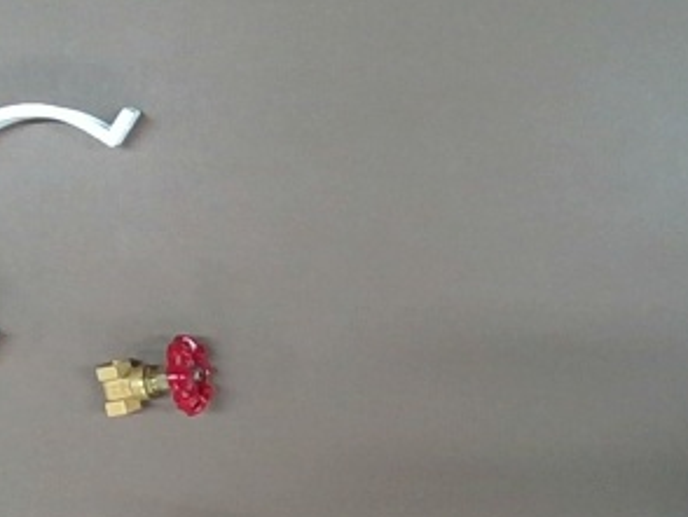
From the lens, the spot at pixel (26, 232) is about 0.593 meters away.
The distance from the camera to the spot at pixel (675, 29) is 0.615 meters.
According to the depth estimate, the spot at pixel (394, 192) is 0.608 meters from the camera.
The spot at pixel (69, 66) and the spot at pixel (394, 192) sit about 0.226 meters from each other.
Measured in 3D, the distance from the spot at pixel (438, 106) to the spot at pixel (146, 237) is 0.207 meters.
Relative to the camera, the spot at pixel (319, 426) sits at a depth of 0.613 meters.
